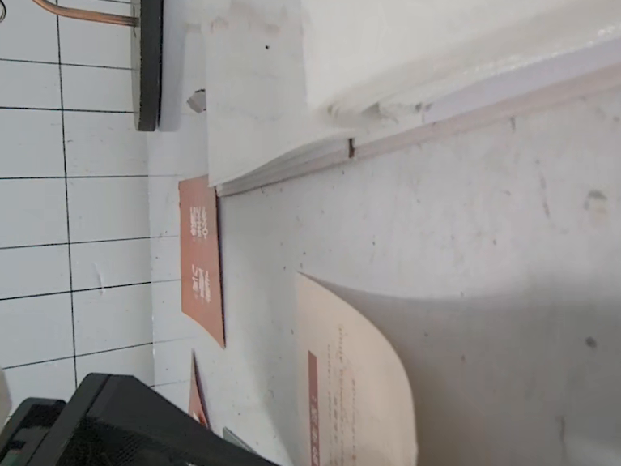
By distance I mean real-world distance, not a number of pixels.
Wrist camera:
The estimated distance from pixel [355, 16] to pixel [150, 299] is 30.5in.
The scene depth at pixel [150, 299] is 32.7in.
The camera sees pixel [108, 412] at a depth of 8.5in.
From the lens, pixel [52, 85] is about 30.0in away.
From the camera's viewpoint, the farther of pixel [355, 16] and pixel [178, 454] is pixel [178, 454].
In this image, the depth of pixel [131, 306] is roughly 32.4in.
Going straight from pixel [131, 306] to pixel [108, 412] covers 24.9in.
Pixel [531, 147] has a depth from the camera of 3.5in.
